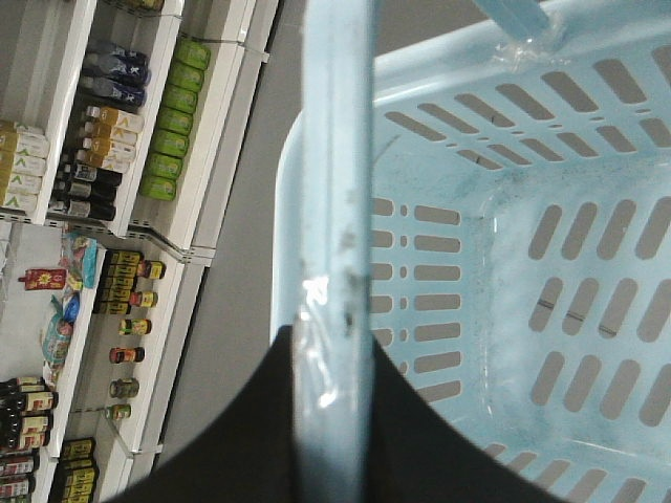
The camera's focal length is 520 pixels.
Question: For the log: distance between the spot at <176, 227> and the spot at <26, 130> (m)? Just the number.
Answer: 0.66

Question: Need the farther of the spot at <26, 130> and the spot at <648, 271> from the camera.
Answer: spot at <26, 130>

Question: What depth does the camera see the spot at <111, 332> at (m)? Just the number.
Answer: 2.40

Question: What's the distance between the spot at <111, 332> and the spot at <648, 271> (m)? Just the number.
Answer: 2.47

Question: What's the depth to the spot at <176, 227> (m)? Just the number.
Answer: 2.22

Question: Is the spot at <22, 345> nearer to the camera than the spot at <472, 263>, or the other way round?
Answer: spot at <472, 263>

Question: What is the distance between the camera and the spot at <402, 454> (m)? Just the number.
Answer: 0.07

